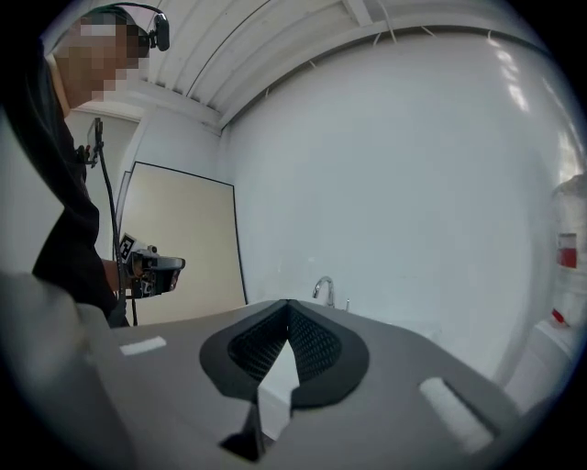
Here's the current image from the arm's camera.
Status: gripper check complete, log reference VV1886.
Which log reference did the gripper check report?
VV1886
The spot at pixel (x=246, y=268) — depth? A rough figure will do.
44 in.
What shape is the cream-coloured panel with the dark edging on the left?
It looks like a tall rectangle, slanted by the camera's view.
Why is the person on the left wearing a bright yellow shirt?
The person's top is actually dark, not bright yellow.
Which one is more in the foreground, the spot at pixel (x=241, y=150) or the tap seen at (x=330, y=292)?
The tap seen at (x=330, y=292).
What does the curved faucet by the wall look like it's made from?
Shiny metal, perhaps chrome
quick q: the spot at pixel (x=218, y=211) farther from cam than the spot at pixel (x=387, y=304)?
Yes.
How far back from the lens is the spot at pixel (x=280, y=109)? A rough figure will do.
40 in.
